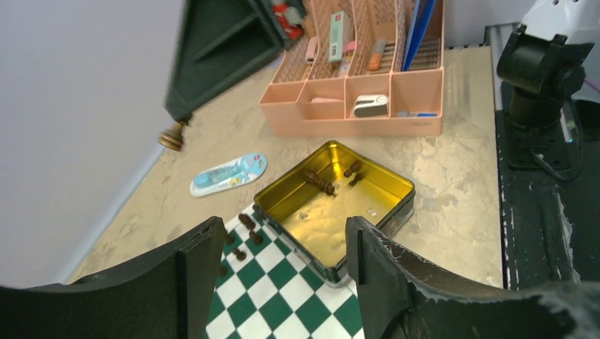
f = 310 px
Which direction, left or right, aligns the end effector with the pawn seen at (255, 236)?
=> left
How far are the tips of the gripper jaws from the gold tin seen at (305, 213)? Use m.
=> 0.346m
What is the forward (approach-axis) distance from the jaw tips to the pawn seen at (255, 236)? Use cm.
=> 16.5cm
